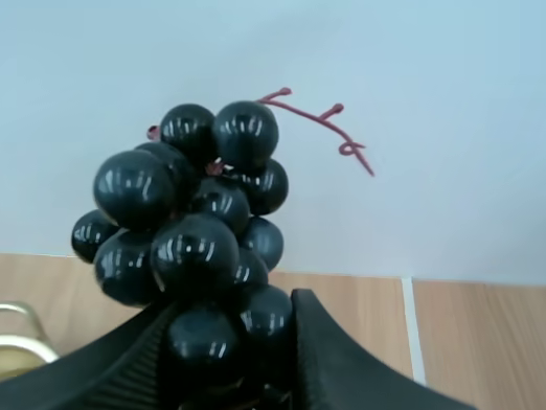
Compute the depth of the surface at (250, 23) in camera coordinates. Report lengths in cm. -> 23.7
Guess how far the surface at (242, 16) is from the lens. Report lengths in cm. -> 23.4
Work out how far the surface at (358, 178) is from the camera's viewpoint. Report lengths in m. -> 0.347
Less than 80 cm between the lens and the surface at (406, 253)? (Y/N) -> Y.
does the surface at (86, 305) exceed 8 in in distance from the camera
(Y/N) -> Y.
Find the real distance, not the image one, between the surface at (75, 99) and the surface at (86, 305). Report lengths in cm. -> 27.6
